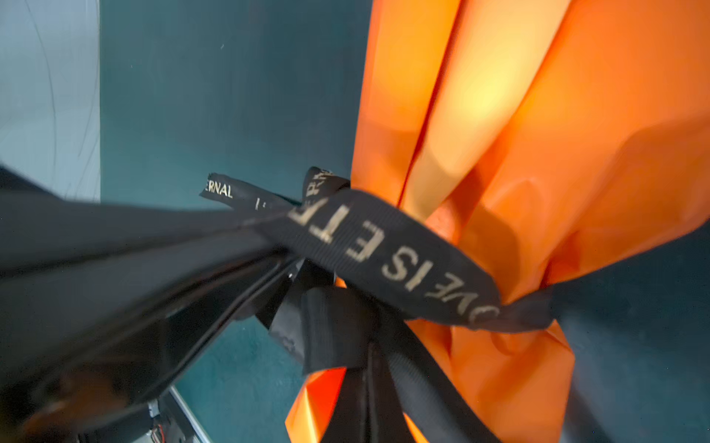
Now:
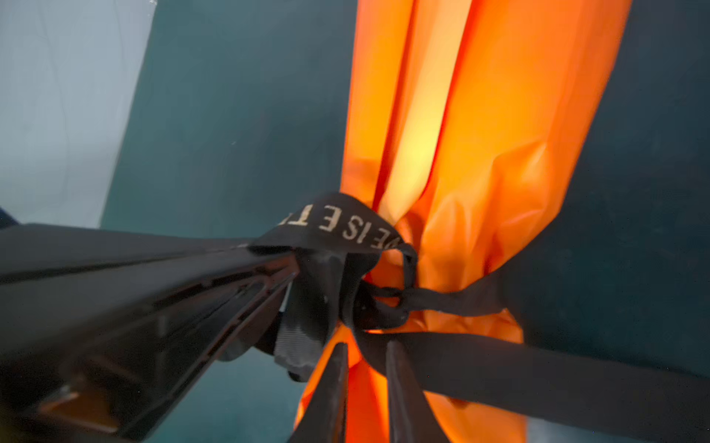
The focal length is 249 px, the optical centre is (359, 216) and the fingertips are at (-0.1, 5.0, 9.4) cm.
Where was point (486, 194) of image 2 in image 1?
[588, 193]
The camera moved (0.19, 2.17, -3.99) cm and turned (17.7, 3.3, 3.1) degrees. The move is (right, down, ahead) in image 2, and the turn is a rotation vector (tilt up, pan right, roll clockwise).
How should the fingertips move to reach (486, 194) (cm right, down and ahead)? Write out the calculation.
Same point in image 1: (588, 193)
Lens distortion: small
Without the rotation = (588, 193) rotated by (-17.7, -3.3, -3.1) degrees = (566, 258)
Disparity in x = 566 - 486 = 80 px
Pixels from centre = 566 - 359 = 207 px
Depth = (focal length * move right - pixels from centre * move ahead) / disparity = (249 * 0.19 - 207 * (-3.99)) / 80 = (47.31 - (-825.93)) / 80 = 873.24 / 80 = 10.9 cm
Right of the camera = (x - centre x) * depth / focal length = (486 - 359) * 10.9 / 249 = 5.6 cm
Down from the camera = (y - centre y) * depth / focal length = (194 - 216) * 10.9 / 249 = -1.0 cm
Offset = (right, down, depth) - fingertips = (5.6, -1.0, 10.9) - (-0.1, 5.0, 9.4) = (5.7, -6.0, 1.5) cm
Is that point where the fingertips would close? no
